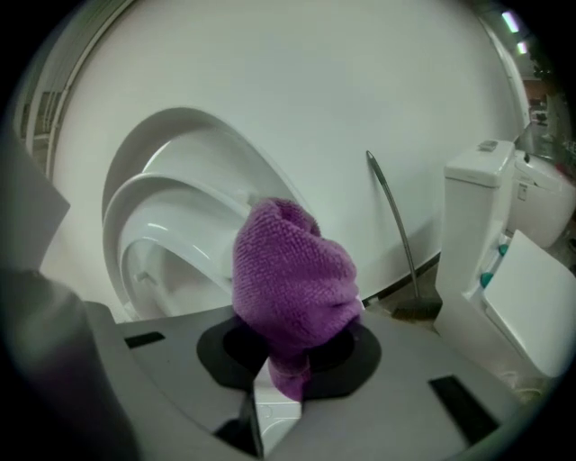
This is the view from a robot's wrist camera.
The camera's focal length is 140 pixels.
What's the distance to the surface at (353, 193) from the camera position?
A) 30.9 in B) 17.2 in C) 55.3 in
B
Measure the surface at (372, 259) to the surface at (372, 199), straight line.
A) 22.9 in B) 5.1 in C) 10.8 in D) 2.4 in
C
From where this photo was taken, how far away is the surface at (372, 199)?
A) 17.7 in B) 8.8 in
A
camera to the surface at (372, 259) distance pls
A) 14.9 in B) 31.2 in C) 45.1 in D) 21.6 in
D
camera to the surface at (395, 223) distance pls
A) 12.0 in B) 19.3 in
B
How far is the surface at (408, 221) away from the surface at (353, 193)?
A) 4.5 in B) 7.4 in C) 19.7 in D) 12.1 in
D
how far away is the surface at (401, 235) from the surface at (395, 223)
A) 1.8 in B) 3.0 in C) 7.6 in D) 4.8 in
B
